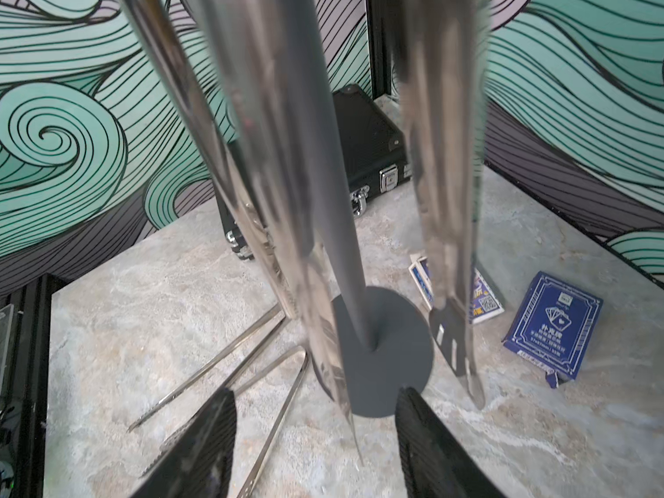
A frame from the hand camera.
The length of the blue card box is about 97 millimeters.
